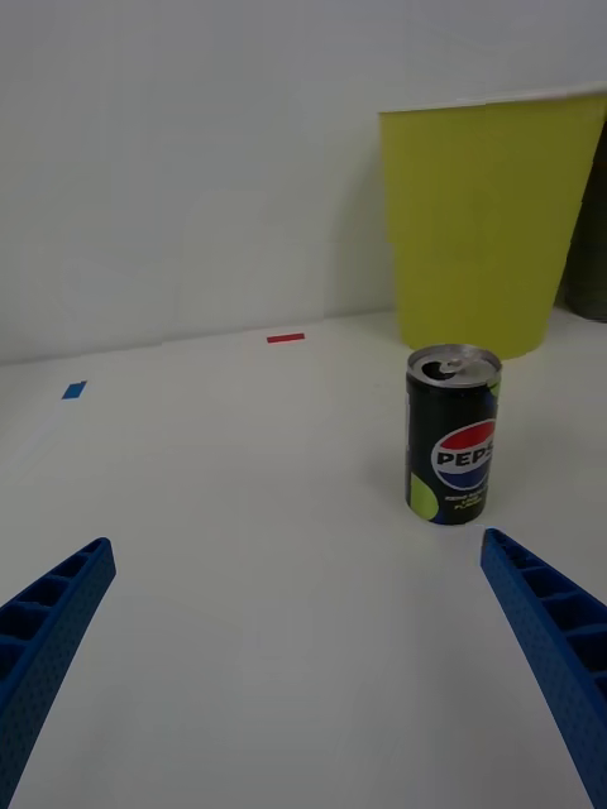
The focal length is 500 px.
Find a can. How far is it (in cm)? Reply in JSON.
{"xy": [452, 408], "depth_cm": 26.8}
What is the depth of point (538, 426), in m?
0.398
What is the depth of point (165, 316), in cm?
62.6
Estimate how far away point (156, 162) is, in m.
0.530
